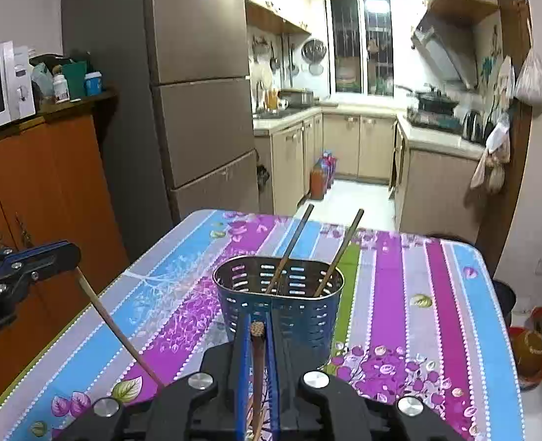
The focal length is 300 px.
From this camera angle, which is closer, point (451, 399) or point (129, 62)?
point (451, 399)

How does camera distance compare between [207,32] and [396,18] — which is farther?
[396,18]

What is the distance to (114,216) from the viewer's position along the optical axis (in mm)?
1044

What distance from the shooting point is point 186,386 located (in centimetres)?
6.9

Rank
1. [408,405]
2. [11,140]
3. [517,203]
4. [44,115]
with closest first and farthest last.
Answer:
[408,405]
[11,140]
[44,115]
[517,203]

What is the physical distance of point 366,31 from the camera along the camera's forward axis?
2.94 metres

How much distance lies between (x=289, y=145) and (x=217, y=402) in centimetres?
212.6

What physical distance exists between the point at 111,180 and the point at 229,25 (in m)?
0.80

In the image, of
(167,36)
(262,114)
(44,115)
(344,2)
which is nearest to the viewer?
(44,115)

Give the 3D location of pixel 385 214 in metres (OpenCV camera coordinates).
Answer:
(0.996, -0.065, 2.523)

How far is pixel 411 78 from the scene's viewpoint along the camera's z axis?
113.28 inches

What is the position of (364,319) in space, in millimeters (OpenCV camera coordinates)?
(156, 160, 464)

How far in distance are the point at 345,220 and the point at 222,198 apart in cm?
145.6

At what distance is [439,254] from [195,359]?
55.8 cm

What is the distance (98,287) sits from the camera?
0.98m

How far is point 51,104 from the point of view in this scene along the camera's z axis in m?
0.70

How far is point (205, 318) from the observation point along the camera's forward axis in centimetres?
48.4

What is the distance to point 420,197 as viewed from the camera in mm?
1600

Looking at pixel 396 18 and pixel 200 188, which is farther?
pixel 396 18

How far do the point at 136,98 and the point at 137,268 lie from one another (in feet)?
1.98

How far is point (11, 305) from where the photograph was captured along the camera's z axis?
0.334 ft

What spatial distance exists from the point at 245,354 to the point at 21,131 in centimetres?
94.2

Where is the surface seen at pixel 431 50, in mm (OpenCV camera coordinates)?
(1396, -1505, 2070)
